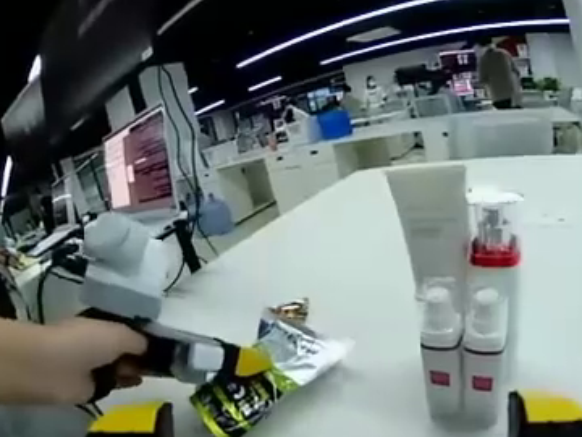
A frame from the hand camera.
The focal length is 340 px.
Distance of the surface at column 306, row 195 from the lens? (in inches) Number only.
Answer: 122.5
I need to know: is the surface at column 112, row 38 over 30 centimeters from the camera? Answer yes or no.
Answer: yes
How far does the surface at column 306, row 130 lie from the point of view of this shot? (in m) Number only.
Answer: 3.065
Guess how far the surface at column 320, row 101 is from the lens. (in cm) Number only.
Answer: 528.2
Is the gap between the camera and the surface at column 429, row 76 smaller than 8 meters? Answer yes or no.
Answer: yes
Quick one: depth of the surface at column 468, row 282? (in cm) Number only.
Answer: 22.6
